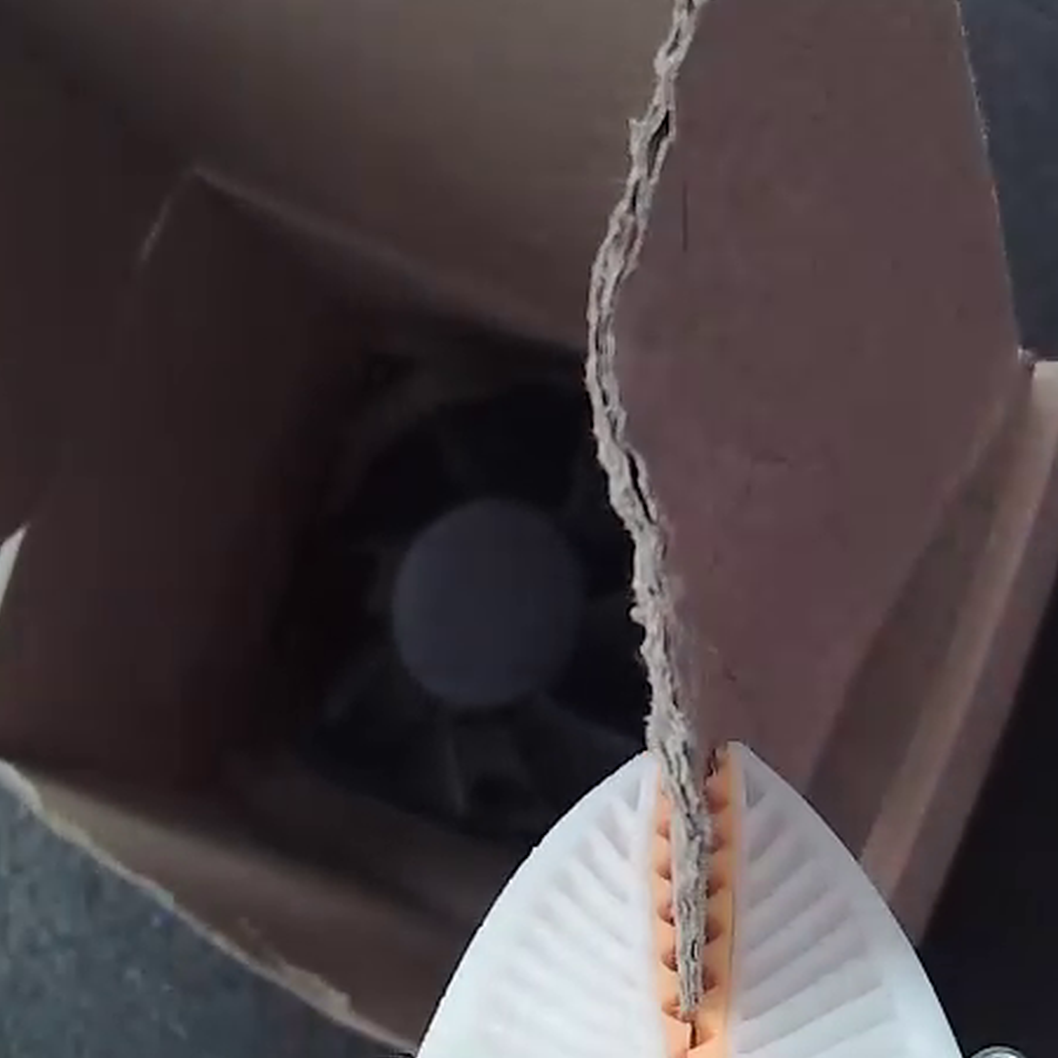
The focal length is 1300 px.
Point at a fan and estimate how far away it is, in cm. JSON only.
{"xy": [482, 697], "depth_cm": 25.6}
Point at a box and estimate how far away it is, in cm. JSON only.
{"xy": [188, 198], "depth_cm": 23.5}
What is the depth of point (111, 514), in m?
0.241
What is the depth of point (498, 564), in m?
0.260
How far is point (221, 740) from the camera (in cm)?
28.6
